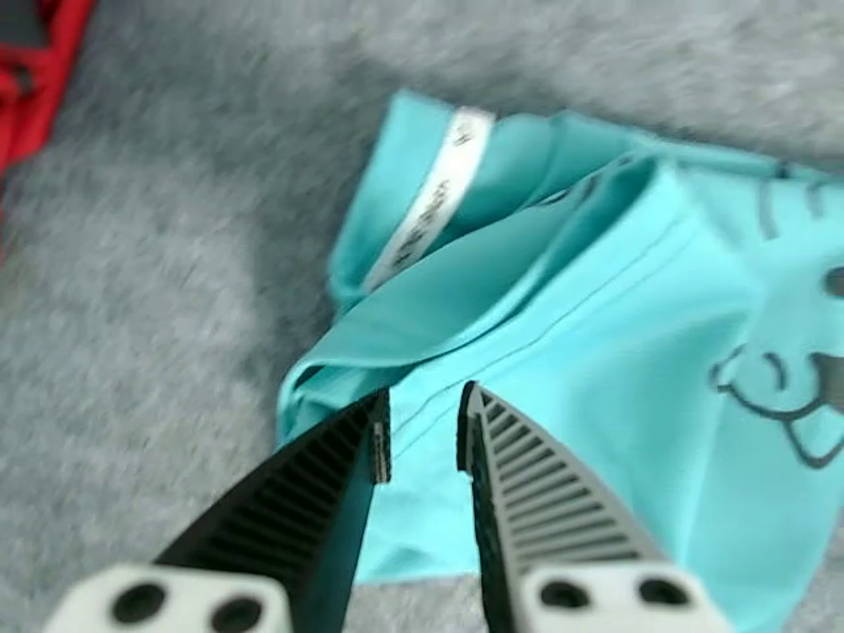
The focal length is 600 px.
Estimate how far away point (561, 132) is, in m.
0.155
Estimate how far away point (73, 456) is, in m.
0.191
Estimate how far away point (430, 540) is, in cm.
18.3
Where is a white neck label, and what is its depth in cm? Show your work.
Pixel: (431, 198)
Edge pixels: (416, 195), (453, 215)
Size in the image = √((453 − 416)² + (215 − 195)²) = 42 px
Actual size ≈ 1.1 cm
Depth = focal length × actual size ÷ size in the image = 600 × 1.1 ÷ 42 = 15.7 cm
